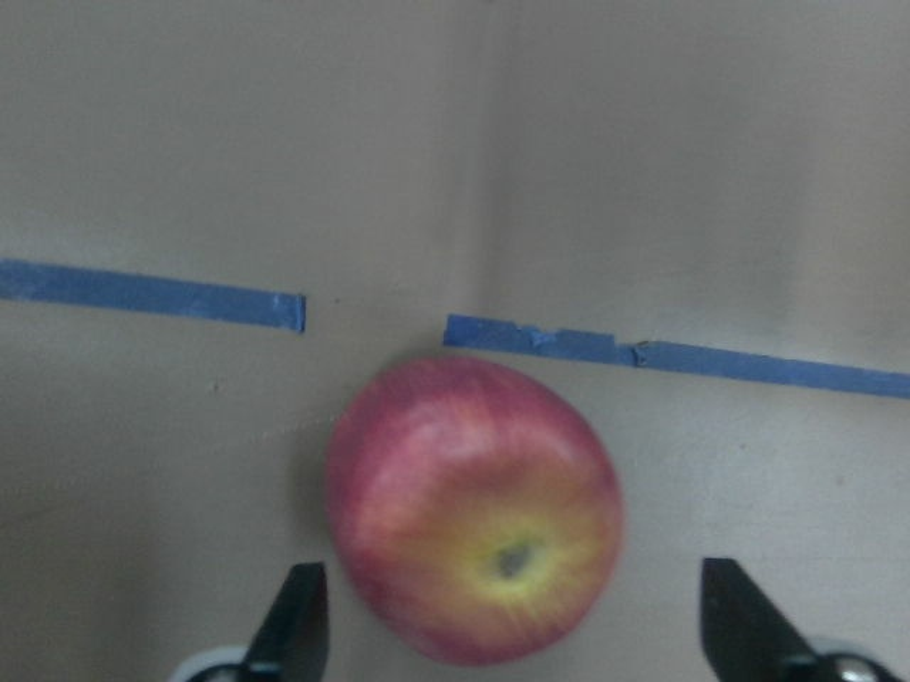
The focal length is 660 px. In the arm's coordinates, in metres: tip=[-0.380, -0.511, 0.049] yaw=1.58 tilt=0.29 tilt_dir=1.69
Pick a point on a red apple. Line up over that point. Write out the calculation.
Red apple: at (475, 505)
Spot straight below the gripper: (492, 558)
Gap right in the picture ≈ -0.005 m
Gap up in the picture ≈ 0.016 m
Picture right, in the arm's axes = (cos(yaw), sin(yaw)) = (cos(1.58), sin(1.58)) = (-0.009, 1.000)
Picture up, in the arm's axes = (-sin(yaw), cos(yaw)) = (-1.000, -0.009)
Move = gap right · picture right + gap up · picture up = -0.005 · (-0.009, 1.000) + 0.016 · (-1.000, -0.009) = (-0.016, -0.005) m
New position = tip + move = (-0.380, -0.511) + (-0.016, -0.005) = (-0.396, -0.516) m
Distance to move = √((-0.016)² + (-0.005)²) = 0.017 m
Lined up before the move (within 0.02 m)? 0.017 < 0.02, so yes
